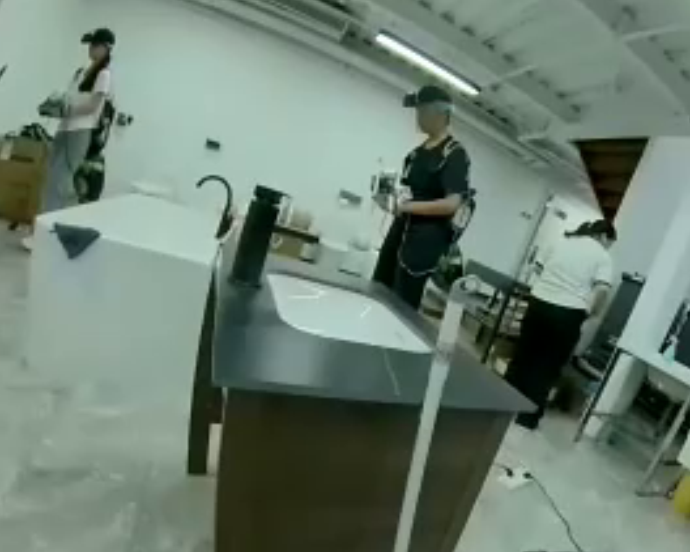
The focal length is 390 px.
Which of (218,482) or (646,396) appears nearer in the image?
(218,482)

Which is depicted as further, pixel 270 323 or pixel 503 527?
pixel 503 527

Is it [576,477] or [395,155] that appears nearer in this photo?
[576,477]

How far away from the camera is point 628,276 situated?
2805 mm

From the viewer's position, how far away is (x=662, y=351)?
2.156 meters

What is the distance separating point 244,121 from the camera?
16.007 feet

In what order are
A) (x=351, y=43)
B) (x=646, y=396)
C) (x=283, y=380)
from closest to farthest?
(x=283, y=380) < (x=646, y=396) < (x=351, y=43)

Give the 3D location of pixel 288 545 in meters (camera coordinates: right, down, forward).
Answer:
(-0.117, 0.391, 0.556)

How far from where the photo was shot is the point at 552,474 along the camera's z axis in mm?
1672

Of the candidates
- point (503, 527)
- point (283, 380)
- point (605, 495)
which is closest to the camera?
point (283, 380)

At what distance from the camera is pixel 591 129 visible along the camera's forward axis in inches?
141.12

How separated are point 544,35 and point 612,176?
6.196 ft

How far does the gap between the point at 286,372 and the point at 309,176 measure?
4736mm

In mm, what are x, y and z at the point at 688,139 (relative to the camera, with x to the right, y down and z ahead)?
(2830, -1432, 2631)

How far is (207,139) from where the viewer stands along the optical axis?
4.883 meters

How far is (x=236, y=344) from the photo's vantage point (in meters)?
0.529

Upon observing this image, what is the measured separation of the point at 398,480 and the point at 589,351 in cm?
310.4

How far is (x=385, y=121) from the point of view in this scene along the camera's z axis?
4984mm

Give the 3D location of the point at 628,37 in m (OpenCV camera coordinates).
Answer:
(1.654, -1.738, 2.093)

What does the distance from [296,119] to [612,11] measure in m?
3.551

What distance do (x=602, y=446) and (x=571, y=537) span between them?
4.240 feet

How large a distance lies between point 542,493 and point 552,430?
0.881 meters

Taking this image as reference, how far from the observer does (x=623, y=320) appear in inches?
106.47
